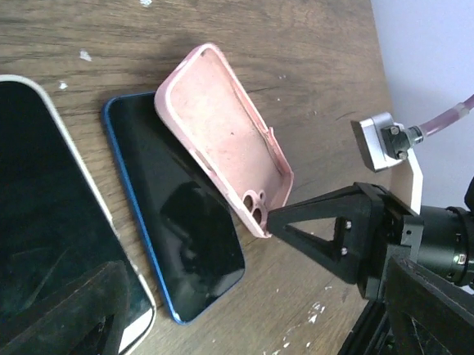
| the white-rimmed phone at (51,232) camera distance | 15.0 cm. |
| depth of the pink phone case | 22.8 cm. |
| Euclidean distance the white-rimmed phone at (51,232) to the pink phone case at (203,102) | 12.4 cm. |
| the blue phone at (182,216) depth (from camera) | 21.1 cm. |
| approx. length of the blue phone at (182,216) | 14.6 cm. |
